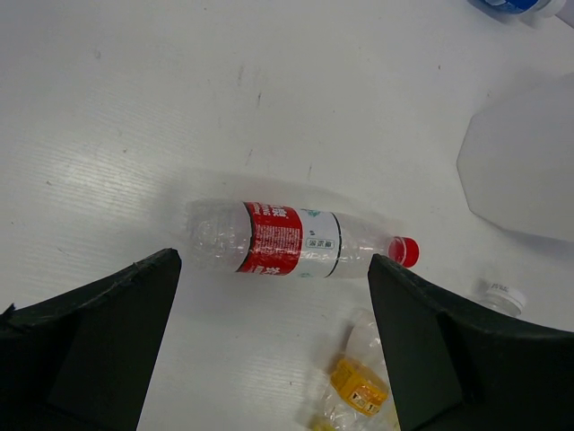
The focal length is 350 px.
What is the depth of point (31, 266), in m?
0.283
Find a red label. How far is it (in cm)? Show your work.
Location: (273, 255)
Endpoints: (268, 274), (275, 206)
Span in the image = √((275 - 268)² + (274 - 206)²) = 68 px
Real span ≈ 5.8 cm
Distance from the camera = focal length × real span / span in the image = 350 × 5.8 / 68 = 29.9 cm
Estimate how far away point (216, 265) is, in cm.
28.2
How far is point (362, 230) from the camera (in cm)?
33.2
